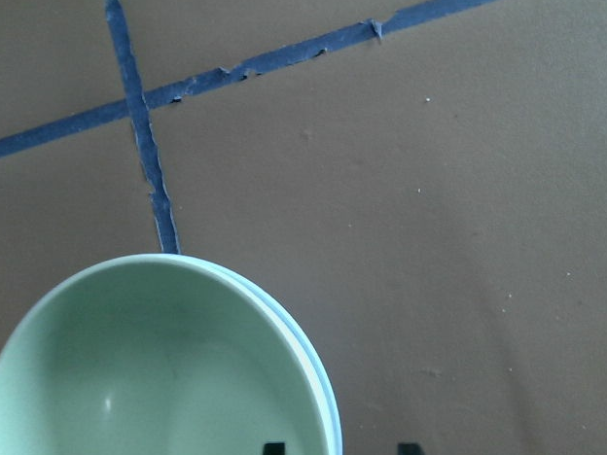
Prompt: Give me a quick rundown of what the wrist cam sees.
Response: A pale green, round, bowl-like container fills the lower left, partly cut off by the frame. It's on a dull grey-brown surface with small specks, and two strips of worn blue tape cross near the upper left. Two small dark blurry shapes show at the bottom edge, probably the gripper tips.

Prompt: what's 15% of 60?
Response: It's 9.

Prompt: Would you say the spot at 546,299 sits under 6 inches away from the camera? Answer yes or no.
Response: No

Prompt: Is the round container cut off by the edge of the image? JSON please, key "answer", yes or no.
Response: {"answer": "yes"}

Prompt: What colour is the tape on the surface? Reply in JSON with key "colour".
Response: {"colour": "blue"}

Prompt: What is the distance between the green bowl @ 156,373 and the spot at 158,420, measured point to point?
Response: 0.9 inches

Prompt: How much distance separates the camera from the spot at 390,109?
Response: 8.6 inches

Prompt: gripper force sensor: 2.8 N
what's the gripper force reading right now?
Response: The gripper force reads 2.8 N.

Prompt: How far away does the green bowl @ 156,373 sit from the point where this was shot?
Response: 8.1 inches

